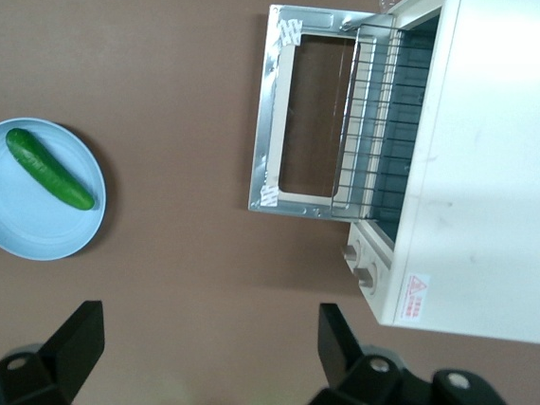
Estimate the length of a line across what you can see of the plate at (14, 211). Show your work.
Actual size ≈ 22.4 cm
Edges: (34, 119), (34, 259)
Apparent size = 259 - 119 = 140 px
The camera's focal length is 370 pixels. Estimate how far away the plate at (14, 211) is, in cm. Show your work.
Distance = focal length * actual size / apparent size = 370 * 22.4 / 140 = 59.2 cm
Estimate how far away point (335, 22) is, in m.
0.478
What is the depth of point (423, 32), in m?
0.456
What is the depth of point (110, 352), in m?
0.639
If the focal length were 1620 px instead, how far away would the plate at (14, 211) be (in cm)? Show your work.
Distance = focal length * actual size / apparent size = 1620 * 22.4 / 140 = 259.2 cm
